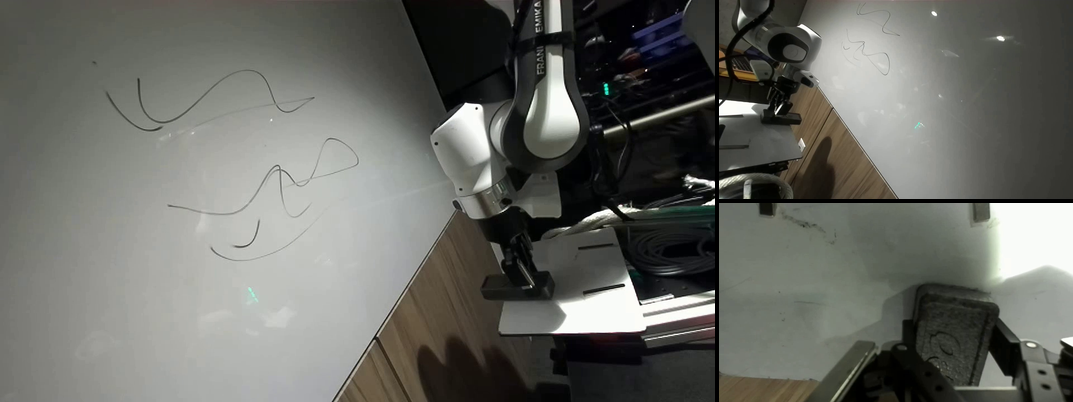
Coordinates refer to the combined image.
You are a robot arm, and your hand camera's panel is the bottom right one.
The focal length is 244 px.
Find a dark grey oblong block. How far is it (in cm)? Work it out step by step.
Location: (953, 322)
Opposite edges: (914, 326), (989, 342)
Size in pixels = √((989 - 914)² + (342 - 326)²) = 77 px
Physical size ≈ 4.7 cm
Distance from the camera = focal length · physical size / size in pixels = 244 · 4.7 / 77 = 14.9 cm
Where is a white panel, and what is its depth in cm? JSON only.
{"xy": [830, 288], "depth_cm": 18.0}
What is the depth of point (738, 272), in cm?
18.3
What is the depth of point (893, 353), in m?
0.118
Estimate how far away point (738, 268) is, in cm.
18.2
